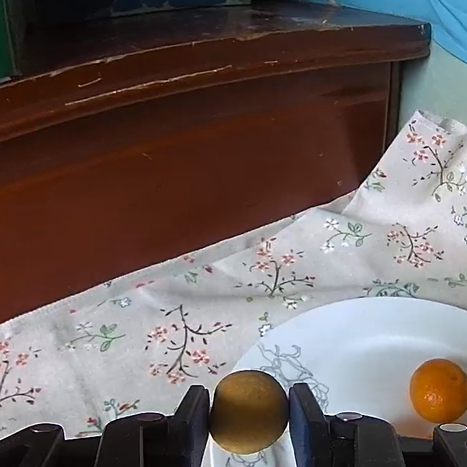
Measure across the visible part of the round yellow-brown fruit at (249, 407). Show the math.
True span ≈ 2.7 cm
Opposite edges: (249, 370), (249, 454)
Span in pixels = 454 - 370 = 84 px
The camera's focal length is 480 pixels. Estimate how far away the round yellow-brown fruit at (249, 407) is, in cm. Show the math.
Distance from the camera = focal length × true span / span in pixels = 480 × 2.7 / 84 = 15.4 cm
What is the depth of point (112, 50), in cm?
25.0
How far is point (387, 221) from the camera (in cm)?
39.6
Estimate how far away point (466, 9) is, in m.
0.295
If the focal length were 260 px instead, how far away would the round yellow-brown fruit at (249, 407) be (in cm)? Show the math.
Distance from the camera = focal length × true span / span in pixels = 260 × 2.7 / 84 = 8.4 cm
